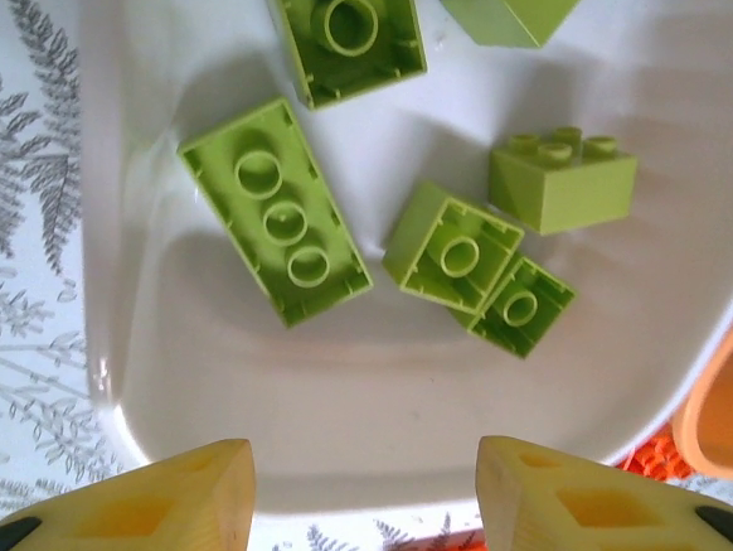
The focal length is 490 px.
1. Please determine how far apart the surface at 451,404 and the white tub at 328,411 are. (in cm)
approx. 4.6 cm
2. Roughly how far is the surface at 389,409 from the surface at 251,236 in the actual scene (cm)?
approx. 7.5 cm
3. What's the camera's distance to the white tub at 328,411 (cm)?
approx. 16.0 cm
